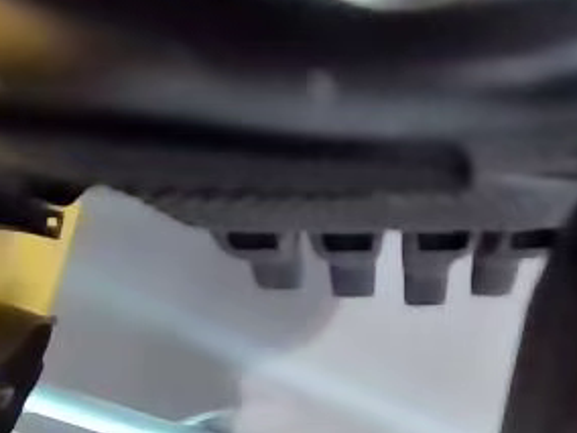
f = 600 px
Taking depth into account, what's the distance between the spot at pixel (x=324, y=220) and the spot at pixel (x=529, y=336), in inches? 1.1 in
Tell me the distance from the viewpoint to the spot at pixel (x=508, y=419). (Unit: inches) 2.4 in
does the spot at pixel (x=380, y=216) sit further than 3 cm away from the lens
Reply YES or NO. YES
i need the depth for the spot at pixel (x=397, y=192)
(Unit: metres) 0.062 m
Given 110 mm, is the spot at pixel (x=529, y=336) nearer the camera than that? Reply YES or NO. YES
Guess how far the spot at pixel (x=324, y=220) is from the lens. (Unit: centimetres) 7.6 cm
